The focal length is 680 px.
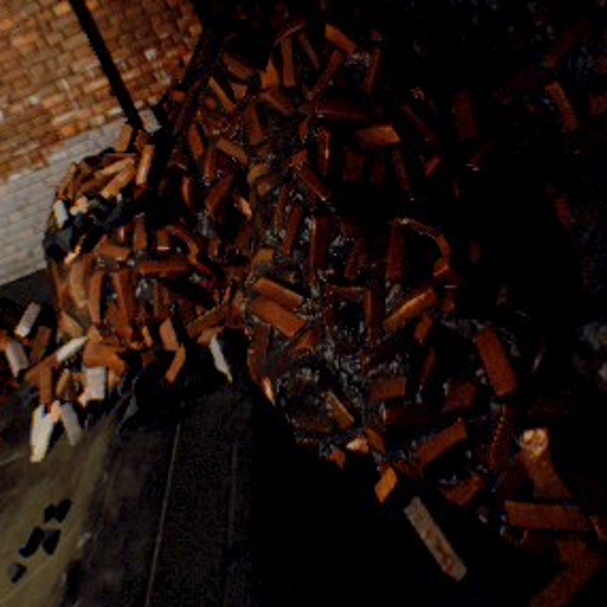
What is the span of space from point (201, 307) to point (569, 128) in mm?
2469

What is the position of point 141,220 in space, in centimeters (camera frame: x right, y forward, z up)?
(-116, 482, 62)

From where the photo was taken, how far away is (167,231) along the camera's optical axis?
188 inches

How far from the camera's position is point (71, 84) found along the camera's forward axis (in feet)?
17.4

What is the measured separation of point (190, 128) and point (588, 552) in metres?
3.61

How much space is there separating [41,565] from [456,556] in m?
1.95

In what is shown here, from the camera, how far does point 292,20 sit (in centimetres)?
400

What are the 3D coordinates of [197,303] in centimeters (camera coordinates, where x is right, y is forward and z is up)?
(-70, 452, 4)

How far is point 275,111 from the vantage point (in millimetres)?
4025

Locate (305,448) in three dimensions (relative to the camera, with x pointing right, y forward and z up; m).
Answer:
(0.00, 3.34, -0.62)

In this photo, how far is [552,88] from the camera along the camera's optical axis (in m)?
3.47

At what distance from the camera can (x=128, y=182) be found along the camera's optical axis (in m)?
5.02

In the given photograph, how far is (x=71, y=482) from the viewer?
3.95m

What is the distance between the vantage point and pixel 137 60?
5332mm

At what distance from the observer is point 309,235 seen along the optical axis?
3656 mm
